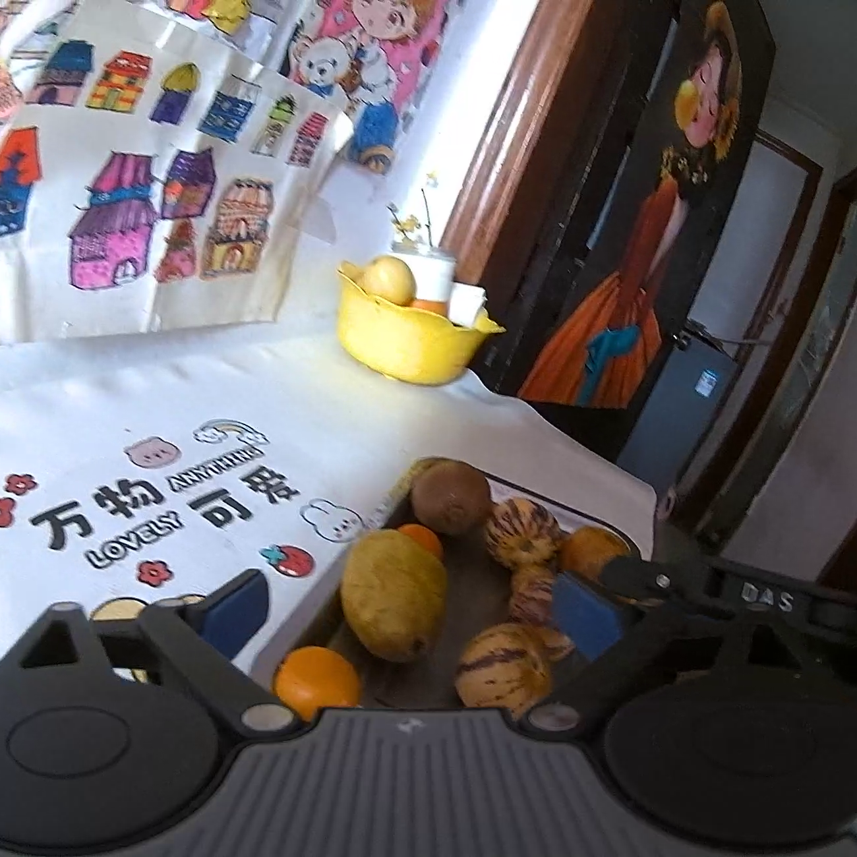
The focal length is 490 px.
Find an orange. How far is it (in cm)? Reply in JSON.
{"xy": [312, 679], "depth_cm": 17.8}
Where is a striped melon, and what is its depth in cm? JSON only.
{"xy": [525, 534], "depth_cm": 30.9}
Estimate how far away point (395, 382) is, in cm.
56.9
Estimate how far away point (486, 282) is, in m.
0.685
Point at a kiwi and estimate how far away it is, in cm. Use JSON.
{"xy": [451, 492], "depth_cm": 32.3}
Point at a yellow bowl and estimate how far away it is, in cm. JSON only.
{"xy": [418, 346], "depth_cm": 52.8}
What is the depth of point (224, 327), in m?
0.475
